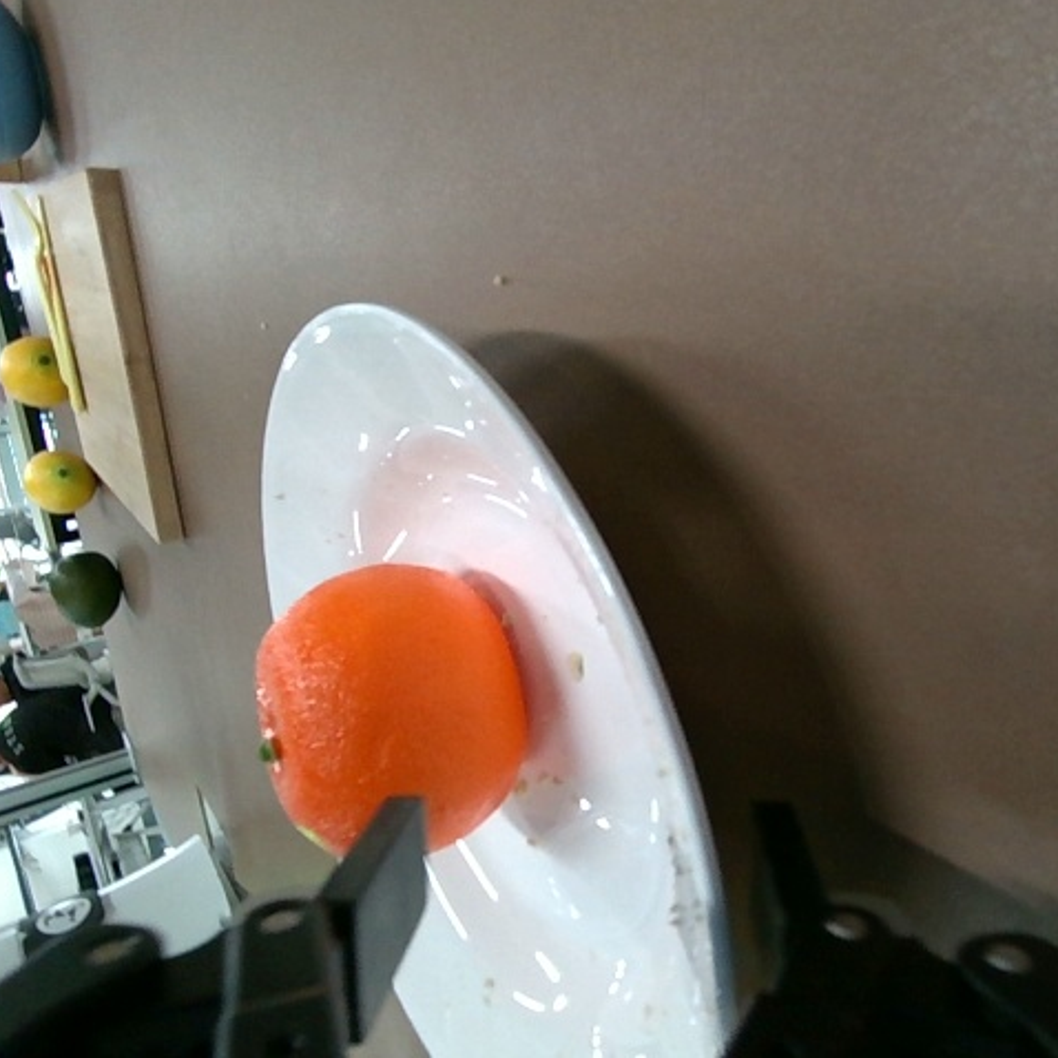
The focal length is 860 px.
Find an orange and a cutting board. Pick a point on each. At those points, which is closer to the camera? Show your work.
Orange: pixel (388, 676), depth ~ 18.7 cm
Cutting board: pixel (89, 229), depth ~ 51.0 cm
Comparison: 18.7 < 51.0
Closer: orange
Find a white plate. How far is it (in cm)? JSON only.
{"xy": [569, 937], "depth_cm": 21.1}
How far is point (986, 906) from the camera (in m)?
0.128
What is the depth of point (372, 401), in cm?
21.0
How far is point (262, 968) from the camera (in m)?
0.103
